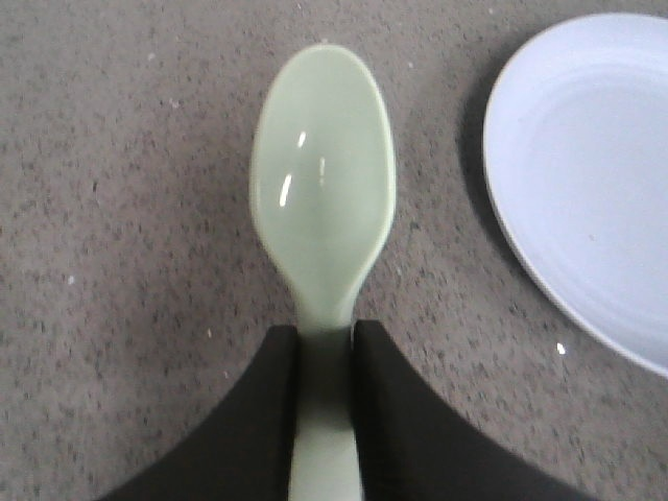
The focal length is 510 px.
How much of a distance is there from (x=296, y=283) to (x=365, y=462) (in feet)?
0.128

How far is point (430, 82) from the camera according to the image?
321 mm

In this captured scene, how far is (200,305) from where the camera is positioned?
25.4 centimetres

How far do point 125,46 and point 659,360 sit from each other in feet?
1.088

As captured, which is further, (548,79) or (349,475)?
(548,79)

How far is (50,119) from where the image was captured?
28.8 cm

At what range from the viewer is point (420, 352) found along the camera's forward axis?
254mm

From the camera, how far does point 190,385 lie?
0.239 metres

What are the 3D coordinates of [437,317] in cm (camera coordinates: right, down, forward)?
(5.9, 4.6, 26.2)

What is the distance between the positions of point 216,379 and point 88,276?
82 mm

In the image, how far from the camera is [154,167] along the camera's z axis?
28.2 cm

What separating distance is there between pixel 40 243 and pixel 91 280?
3.3cm

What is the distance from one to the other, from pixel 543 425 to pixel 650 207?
13.6cm

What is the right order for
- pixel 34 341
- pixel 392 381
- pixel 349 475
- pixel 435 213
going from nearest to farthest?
pixel 392 381 < pixel 349 475 < pixel 34 341 < pixel 435 213

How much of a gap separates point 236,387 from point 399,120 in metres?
0.245

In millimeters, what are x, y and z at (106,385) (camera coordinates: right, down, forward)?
(-98, 72, 236)

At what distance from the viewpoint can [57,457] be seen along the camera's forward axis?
22.4 cm

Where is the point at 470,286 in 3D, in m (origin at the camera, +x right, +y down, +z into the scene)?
(0.077, 0.031, 0.270)

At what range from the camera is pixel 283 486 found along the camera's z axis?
3.05 inches

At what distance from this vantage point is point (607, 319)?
0.250 meters

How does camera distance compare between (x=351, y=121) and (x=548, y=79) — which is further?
(x=548, y=79)

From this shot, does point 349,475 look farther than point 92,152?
No

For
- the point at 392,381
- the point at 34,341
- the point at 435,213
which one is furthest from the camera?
the point at 435,213
